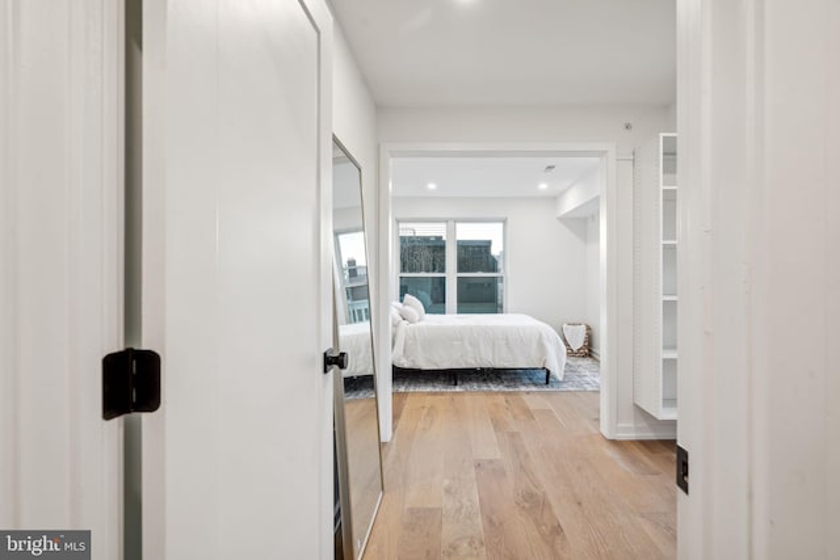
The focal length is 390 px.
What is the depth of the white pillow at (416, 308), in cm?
518.0
